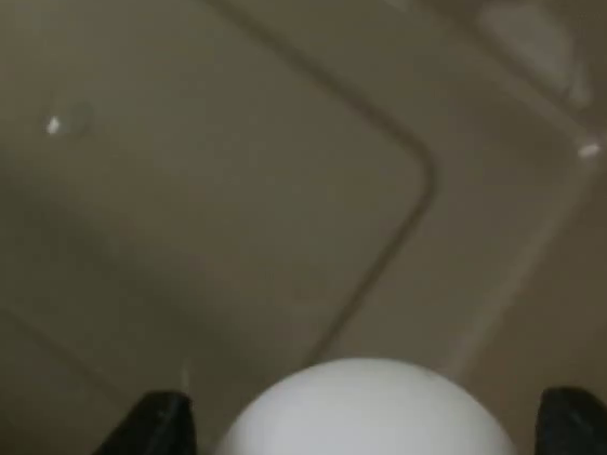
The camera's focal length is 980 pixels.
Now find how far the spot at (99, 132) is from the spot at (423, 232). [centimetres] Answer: 9.0 cm
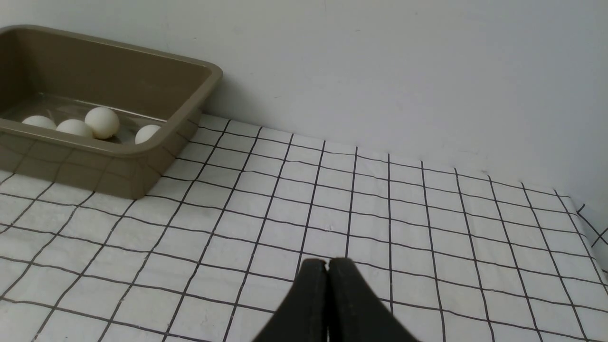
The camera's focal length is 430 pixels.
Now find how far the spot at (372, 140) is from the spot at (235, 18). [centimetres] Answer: 24.9 cm
